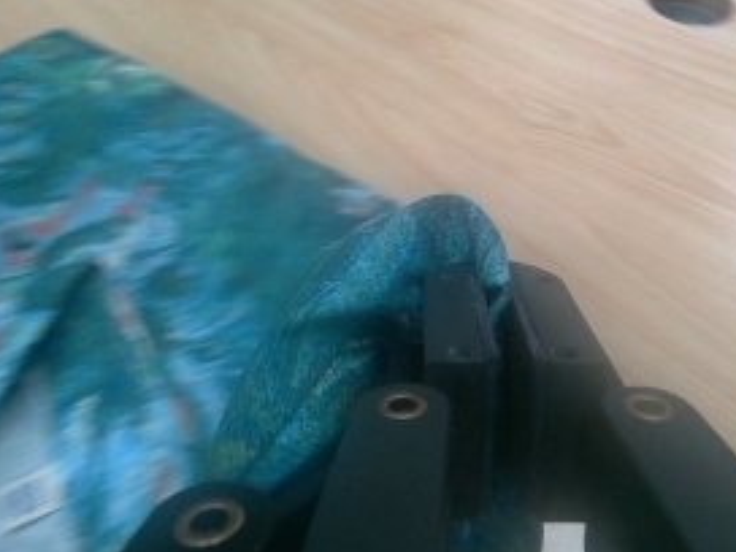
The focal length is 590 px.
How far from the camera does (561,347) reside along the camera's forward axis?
77 millimetres

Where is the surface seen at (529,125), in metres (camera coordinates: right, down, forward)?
(0.075, -0.070, 0.265)

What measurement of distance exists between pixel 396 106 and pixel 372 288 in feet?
0.633

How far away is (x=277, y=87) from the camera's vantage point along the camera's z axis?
0.293 metres

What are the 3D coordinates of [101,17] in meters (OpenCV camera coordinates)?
(-0.144, -0.141, 0.339)

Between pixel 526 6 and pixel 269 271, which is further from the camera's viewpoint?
pixel 526 6

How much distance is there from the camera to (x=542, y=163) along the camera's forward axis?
25.1 cm

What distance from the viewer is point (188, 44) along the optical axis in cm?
32.0

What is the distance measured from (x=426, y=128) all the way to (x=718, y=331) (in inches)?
5.92

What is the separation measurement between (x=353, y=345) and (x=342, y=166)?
0.561 ft

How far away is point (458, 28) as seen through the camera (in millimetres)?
313

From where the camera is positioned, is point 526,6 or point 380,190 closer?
point 380,190

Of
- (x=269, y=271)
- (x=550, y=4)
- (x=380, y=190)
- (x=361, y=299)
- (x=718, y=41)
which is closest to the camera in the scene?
(x=361, y=299)

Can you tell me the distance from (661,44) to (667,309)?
16.7 centimetres

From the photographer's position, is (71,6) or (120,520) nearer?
(120,520)

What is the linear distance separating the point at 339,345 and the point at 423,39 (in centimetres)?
25.3

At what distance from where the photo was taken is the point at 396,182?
0.252 metres

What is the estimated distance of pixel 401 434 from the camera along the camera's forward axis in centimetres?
6.5

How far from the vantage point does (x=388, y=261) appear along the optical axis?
0.111m

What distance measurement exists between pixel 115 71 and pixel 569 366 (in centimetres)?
28.0

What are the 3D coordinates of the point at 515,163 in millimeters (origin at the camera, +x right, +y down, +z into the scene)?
(65, -49, 253)

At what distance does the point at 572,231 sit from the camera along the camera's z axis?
0.229 m

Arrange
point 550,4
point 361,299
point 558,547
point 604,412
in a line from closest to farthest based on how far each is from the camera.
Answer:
point 604,412 < point 361,299 < point 558,547 < point 550,4
